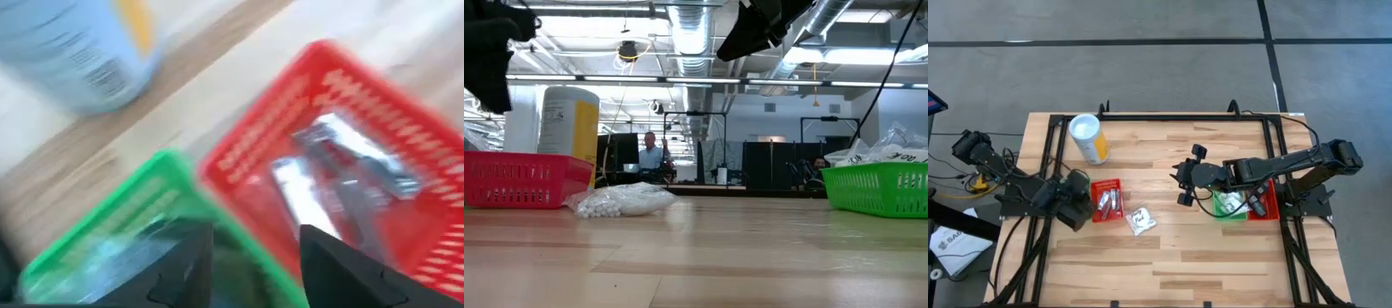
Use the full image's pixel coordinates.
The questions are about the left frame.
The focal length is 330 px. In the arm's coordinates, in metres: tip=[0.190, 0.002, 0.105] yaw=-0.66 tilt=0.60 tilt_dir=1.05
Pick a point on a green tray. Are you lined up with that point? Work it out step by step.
Green tray: pixel (125, 204)
Going straight down, the gripper lands at: (263, 249)
Error right in the picture ≈ -0.079 m
Error up in the picture ≈ 0.026 m
Picture right, in the arm's axes = (cos(yaw), sin(yaw)) = (cos(-0.66), sin(-0.66)) = (0.790, -0.613)
Picture up, in the arm's axes = (-sin(yaw), cos(yaw)) = (0.613, 0.790)
Move = error right × picture right + error up × picture up = -0.079 × (0.790, -0.613) + 0.026 × (0.613, 0.790) = (-0.046, 0.069) m
Target = tip + move = (0.190, 0.002) + (-0.046, 0.069) = (0.144, 0.071) m
Length of the move = √((-0.046)² + 0.069²) = 0.083 m
Lined up (within 0.02 m)? 0.083 ≥ 0.02, so no
